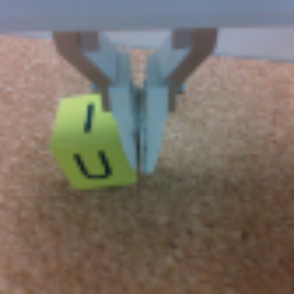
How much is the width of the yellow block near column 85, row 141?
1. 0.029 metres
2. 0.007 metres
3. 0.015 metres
1. 0.029 metres
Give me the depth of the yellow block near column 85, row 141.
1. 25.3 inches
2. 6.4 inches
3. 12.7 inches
2. 6.4 inches
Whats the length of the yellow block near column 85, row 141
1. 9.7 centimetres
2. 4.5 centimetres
2. 4.5 centimetres
